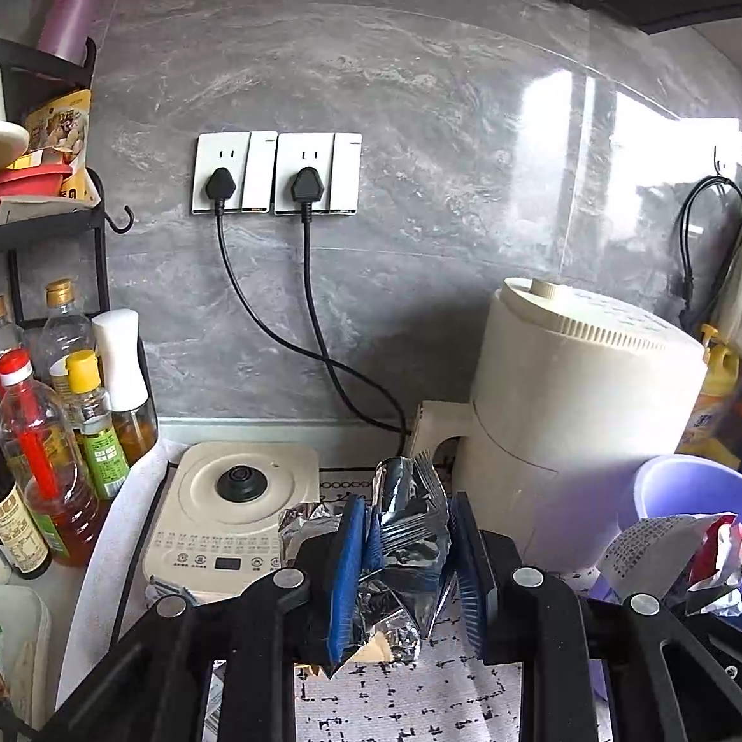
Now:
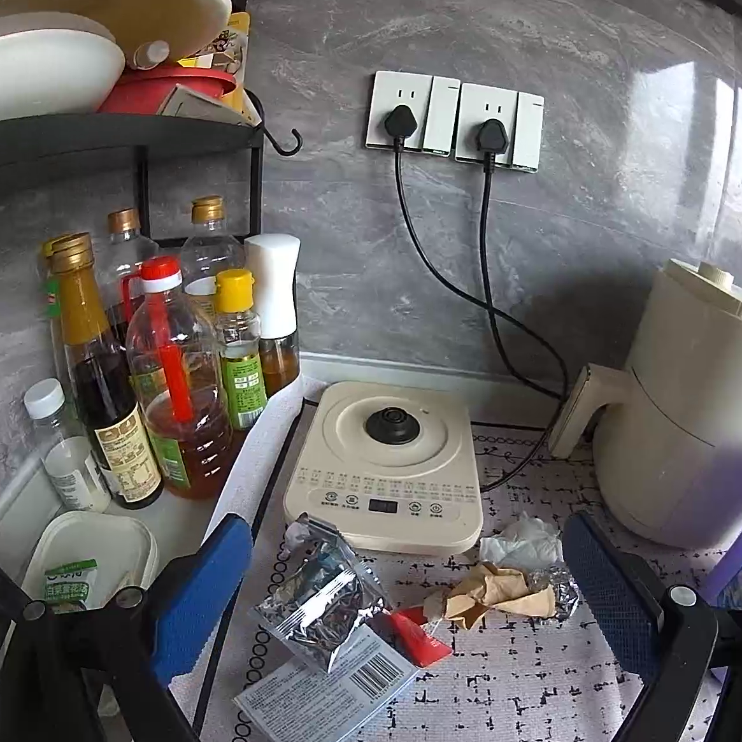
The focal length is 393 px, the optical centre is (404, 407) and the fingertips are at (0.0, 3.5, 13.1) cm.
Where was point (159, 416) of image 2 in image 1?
[32, 494]
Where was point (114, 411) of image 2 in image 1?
out of view
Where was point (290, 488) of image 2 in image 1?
[148, 552]
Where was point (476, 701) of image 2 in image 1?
out of view
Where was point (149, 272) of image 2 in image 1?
[5, 367]
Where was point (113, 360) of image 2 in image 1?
out of view
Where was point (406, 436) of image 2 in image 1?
[253, 492]
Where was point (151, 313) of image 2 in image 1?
[11, 403]
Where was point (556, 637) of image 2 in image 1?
[410, 679]
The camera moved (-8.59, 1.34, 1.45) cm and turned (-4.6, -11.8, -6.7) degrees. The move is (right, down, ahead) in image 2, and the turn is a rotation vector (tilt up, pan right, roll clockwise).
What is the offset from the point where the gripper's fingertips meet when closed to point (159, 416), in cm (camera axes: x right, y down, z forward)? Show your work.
Same point in image 1: (32, 494)
Lens distortion: too large to triangulate
Depth ≈ 27.8 cm
Right of the camera ≈ -20.1 cm
Down from the camera ≈ 0.8 cm
Offset = (right, down, depth) - fingertips = (-20.1, 0.8, 27.8) - (0.0, 3.5, 13.1) = (-20.1, -2.7, 14.7) cm
Is that point where the fingertips would close? no
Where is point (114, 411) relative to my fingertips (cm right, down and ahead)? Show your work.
Same point in image 1: out of view, so can't triangulate
Depth ≈ 25.6 cm
Right of the camera ≈ -23.5 cm
Down from the camera ≈ 0.4 cm
Offset = (right, down, depth) - fingertips = (-23.5, 0.4, 25.6) - (0.0, 3.5, 13.1) = (-23.5, -3.1, 12.5) cm
Is that point where the fingertips would close? no
